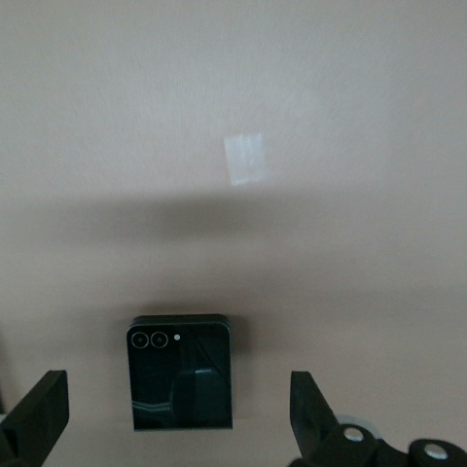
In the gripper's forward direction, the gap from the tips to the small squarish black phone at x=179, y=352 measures 8.9 cm.
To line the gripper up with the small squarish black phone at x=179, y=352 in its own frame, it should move 0.6 cm to the left and 2.3 cm down.
